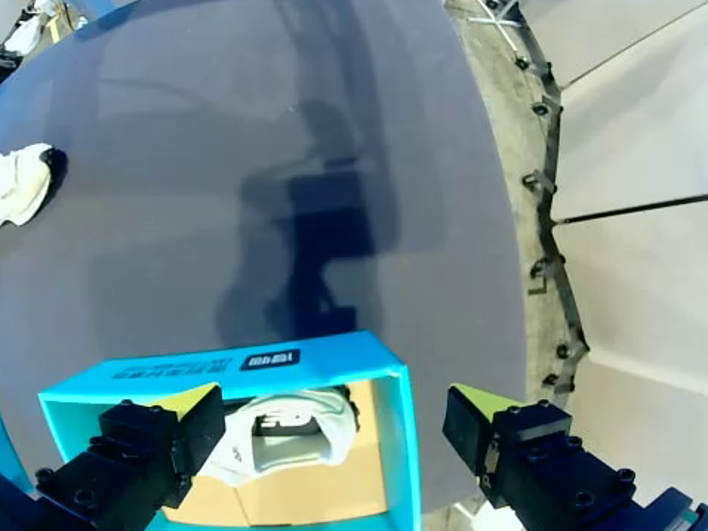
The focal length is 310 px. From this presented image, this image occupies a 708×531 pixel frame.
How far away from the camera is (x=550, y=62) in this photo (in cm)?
123.2

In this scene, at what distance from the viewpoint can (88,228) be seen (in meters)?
0.313

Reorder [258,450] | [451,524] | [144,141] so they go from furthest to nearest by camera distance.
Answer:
[451,524], [144,141], [258,450]

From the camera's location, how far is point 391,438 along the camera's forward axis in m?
0.288

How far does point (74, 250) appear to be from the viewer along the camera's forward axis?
30.9 cm

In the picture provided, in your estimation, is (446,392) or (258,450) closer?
(258,450)

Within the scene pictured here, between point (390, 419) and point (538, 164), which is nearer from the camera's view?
point (390, 419)

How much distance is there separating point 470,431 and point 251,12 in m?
0.557

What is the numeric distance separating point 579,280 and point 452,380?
114.6 cm

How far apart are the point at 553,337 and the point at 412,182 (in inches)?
54.08

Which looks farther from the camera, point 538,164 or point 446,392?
point 538,164

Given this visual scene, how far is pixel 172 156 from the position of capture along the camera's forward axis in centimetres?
33.5

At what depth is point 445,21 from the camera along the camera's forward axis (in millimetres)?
402

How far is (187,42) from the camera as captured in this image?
336 mm

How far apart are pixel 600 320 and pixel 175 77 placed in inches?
63.68

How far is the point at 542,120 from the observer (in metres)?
1.332

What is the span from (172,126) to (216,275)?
0.213m

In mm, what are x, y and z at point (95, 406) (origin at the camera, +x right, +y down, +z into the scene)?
(-324, 178, 264)

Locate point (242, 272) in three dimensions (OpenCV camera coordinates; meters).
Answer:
(-0.130, 0.008, 0.348)

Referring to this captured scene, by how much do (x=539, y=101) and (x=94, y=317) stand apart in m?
1.992

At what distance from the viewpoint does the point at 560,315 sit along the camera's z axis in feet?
4.274

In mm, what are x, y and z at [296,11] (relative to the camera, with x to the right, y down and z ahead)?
(-82, -398, 362)

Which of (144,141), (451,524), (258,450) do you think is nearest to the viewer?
(258,450)
